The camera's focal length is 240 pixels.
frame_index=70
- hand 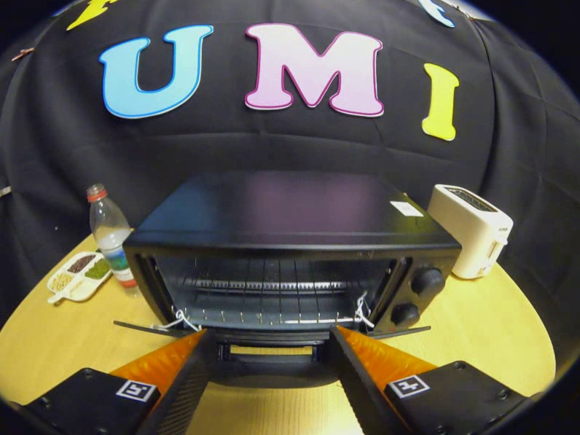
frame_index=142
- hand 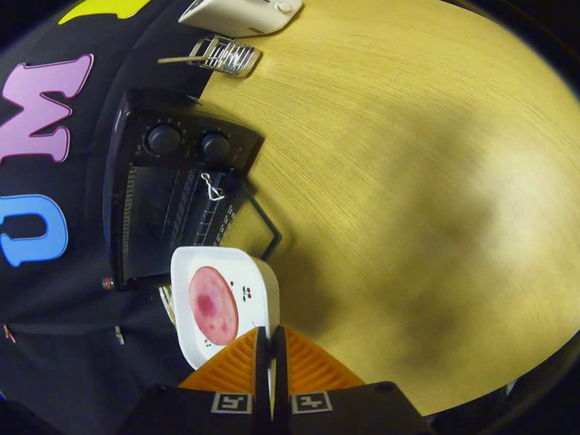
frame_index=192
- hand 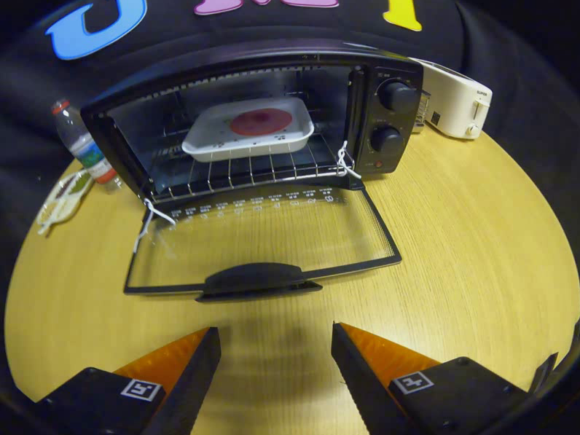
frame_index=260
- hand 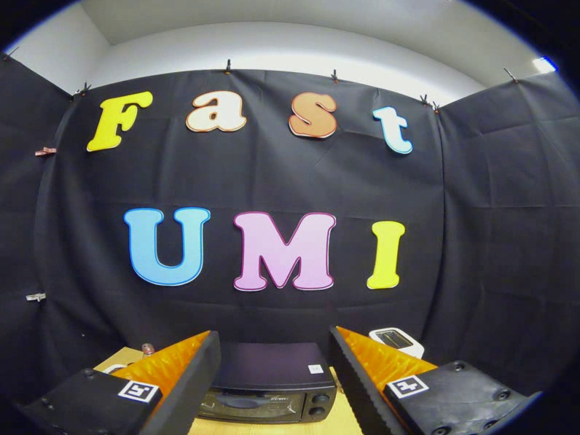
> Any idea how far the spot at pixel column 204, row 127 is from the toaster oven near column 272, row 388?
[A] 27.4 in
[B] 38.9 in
[B] 38.9 in
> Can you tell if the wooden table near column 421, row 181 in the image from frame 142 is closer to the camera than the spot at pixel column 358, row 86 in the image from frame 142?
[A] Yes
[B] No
[A] Yes
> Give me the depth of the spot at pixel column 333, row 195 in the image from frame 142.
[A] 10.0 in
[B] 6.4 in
[A] 10.0 in
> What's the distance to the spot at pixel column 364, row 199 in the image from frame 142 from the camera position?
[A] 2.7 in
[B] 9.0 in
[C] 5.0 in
[B] 9.0 in
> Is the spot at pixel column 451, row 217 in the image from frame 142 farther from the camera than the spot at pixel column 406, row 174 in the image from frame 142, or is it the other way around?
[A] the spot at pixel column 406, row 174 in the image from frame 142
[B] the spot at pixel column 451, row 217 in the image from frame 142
[A] the spot at pixel column 406, row 174 in the image from frame 142
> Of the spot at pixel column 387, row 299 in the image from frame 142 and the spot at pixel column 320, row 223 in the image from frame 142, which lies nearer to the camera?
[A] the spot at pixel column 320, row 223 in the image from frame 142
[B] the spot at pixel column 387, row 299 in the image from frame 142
[B] the spot at pixel column 387, row 299 in the image from frame 142
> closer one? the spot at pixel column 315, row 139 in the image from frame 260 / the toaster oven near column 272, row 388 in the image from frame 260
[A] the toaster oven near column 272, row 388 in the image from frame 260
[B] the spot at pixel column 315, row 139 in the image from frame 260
[A] the toaster oven near column 272, row 388 in the image from frame 260
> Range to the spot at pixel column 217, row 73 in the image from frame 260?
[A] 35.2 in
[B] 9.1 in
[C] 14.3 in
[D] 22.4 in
[A] 35.2 in
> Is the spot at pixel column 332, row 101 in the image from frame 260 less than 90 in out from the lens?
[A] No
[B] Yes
[B] Yes
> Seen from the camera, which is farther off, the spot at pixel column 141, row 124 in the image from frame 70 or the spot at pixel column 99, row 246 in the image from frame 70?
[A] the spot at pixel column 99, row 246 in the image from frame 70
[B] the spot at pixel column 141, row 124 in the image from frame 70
[B] the spot at pixel column 141, row 124 in the image from frame 70
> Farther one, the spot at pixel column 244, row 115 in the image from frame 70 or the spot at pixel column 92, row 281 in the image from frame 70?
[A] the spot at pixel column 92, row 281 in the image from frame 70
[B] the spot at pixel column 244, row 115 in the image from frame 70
[B] the spot at pixel column 244, row 115 in the image from frame 70
